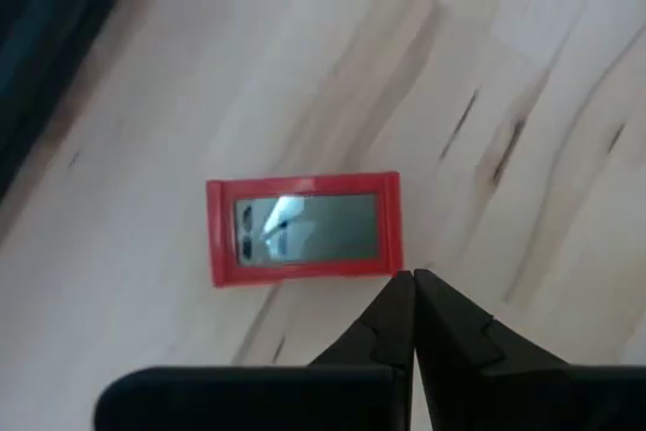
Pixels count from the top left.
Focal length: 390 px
What width must the gripper clear to close on the red timer? Round it.
Answer: 3 cm
I'd like the real length of the red timer, please. Round it.
Answer: 6 cm
Depth estimate for the red timer, please. Round it.
Answer: 13 cm
